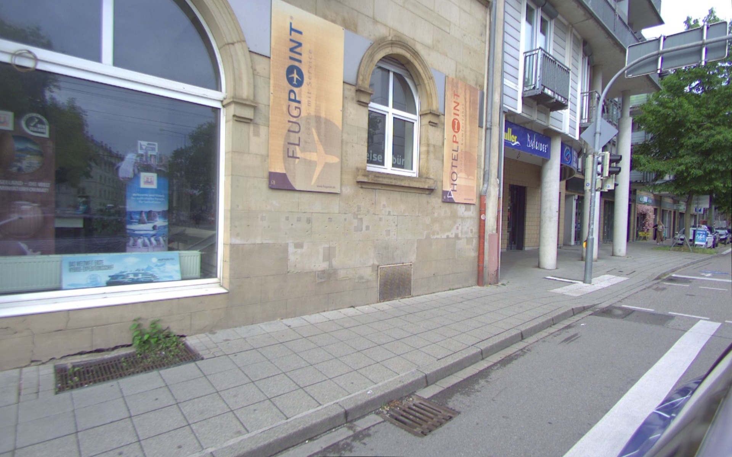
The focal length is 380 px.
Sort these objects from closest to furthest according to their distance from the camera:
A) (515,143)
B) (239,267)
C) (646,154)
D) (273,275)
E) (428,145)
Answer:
1. (239,267)
2. (273,275)
3. (428,145)
4. (515,143)
5. (646,154)

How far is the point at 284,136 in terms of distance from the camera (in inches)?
184

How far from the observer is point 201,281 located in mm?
4330

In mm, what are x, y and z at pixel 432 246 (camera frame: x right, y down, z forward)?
(1274, 373, 6708)

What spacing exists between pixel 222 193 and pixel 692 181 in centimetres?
2749

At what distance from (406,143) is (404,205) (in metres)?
1.36

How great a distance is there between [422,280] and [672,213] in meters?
47.9

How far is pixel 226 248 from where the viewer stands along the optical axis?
4393 mm

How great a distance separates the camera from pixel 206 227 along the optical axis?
438 centimetres

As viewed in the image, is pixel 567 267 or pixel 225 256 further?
pixel 567 267

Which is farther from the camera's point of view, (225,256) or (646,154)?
(646,154)

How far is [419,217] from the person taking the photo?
647cm

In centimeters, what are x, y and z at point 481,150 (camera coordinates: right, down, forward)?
(244, -144, 766)

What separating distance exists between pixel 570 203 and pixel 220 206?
75.3 feet

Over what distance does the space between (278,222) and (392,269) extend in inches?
85.8

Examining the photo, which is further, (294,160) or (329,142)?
(329,142)

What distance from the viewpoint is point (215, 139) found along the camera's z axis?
4.39 m

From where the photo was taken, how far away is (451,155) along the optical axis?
22.8ft

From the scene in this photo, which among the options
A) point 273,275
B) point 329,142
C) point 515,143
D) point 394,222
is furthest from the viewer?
point 515,143

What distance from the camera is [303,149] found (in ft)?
16.1

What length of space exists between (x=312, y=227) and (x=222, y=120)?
1.67m

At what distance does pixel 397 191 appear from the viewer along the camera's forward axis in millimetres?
6080

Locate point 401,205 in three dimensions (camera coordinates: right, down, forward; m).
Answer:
(0.65, -0.28, 6.13)
